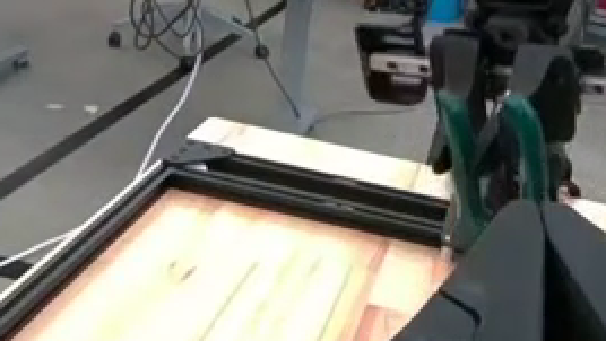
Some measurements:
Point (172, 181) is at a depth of 856 mm.
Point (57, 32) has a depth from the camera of 3657 mm.
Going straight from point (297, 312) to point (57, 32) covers 3257 mm.
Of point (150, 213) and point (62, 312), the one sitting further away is point (150, 213).
